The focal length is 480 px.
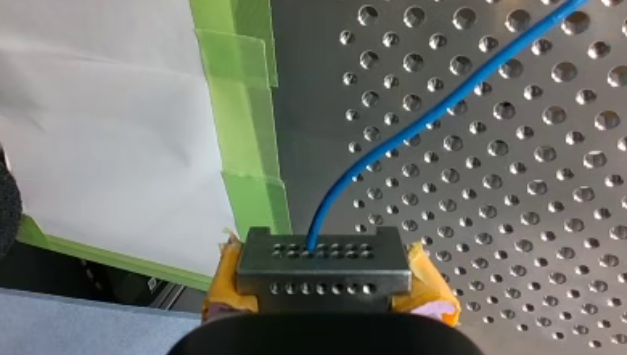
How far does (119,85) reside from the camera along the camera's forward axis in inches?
11.97

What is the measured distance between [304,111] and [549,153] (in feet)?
0.395

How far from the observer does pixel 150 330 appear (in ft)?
1.421

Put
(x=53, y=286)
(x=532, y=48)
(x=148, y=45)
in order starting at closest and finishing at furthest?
(x=532, y=48) < (x=148, y=45) < (x=53, y=286)

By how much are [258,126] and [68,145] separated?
18.0 centimetres

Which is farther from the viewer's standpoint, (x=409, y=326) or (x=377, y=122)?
(x=377, y=122)

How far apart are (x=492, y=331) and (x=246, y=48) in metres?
0.233

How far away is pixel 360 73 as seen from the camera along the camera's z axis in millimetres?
232

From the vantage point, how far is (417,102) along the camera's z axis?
0.233 m

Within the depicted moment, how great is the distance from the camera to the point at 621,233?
0.769 ft

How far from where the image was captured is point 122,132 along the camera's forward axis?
1.089ft

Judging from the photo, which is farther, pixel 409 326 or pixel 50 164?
pixel 50 164

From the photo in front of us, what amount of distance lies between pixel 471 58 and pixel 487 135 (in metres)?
0.039

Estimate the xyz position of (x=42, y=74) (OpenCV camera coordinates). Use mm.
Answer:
(-184, -70, 332)

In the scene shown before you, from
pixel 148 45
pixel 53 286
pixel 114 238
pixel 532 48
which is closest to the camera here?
pixel 532 48

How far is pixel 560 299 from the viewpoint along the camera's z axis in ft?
0.899

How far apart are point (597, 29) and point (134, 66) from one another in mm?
236

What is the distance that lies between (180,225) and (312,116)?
0.562 ft

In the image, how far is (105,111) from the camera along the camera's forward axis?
0.326 meters

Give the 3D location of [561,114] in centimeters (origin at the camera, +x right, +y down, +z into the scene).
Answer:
(10.7, -2.7, 21.0)

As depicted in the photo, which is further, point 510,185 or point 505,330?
point 505,330

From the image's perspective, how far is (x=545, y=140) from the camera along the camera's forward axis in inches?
8.58

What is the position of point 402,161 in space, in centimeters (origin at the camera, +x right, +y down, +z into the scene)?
(4.7, -0.8, 25.5)
